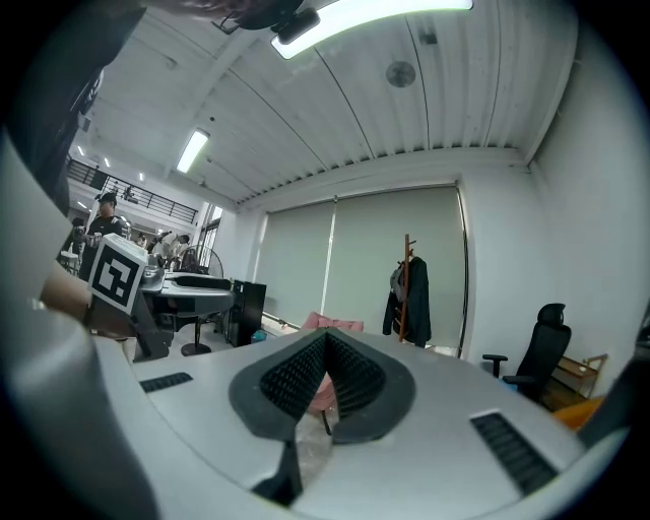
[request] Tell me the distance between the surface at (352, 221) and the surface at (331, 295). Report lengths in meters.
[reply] 1.08 m.
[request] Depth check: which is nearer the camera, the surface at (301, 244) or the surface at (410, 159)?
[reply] The surface at (410, 159).
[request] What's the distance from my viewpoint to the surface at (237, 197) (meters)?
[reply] 3.41 m.
